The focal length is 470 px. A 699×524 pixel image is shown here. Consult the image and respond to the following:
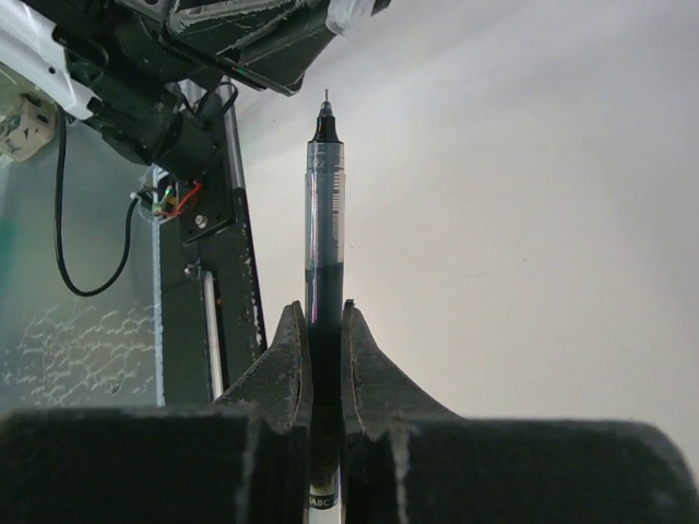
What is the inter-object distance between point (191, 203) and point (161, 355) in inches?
6.68

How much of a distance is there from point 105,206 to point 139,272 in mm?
142

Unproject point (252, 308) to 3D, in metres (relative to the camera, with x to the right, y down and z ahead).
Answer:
(-0.092, 0.044, 0.445)

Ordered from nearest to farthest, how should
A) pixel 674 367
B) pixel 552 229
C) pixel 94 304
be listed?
1. pixel 674 367
2. pixel 552 229
3. pixel 94 304

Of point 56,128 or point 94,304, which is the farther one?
point 56,128

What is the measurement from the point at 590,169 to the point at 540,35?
142mm

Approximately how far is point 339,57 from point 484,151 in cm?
21.7

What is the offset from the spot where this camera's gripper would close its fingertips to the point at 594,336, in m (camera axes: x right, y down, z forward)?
(0.168, 0.032, 0.164)

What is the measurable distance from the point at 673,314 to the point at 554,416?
3.83 inches

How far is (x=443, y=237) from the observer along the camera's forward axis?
0.39m

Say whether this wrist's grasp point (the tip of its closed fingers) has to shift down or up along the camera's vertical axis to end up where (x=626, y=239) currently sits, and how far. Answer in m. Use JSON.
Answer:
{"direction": "up", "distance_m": 0.032}

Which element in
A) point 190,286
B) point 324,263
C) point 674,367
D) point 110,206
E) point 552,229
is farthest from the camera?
point 110,206

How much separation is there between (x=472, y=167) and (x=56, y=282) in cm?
54.1

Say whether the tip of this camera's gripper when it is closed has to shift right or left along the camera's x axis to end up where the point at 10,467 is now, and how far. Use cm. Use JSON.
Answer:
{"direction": "left", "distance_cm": 1.7}

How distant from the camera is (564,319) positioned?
325mm

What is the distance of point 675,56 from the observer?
0.35 m

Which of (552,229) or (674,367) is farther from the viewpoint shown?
(552,229)

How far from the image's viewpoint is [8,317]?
2.053 feet

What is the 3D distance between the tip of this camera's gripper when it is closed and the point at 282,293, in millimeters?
294

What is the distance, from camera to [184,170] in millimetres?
509

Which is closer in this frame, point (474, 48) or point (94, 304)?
point (474, 48)

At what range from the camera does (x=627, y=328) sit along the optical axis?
307mm

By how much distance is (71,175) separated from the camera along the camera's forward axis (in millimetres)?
680

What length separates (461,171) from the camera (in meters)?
0.40

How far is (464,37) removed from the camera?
448 mm

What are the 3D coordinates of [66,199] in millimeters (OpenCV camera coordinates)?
(-411, -91, 664)

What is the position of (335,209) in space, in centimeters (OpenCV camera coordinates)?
(-0.3, -1.3, 11.3)
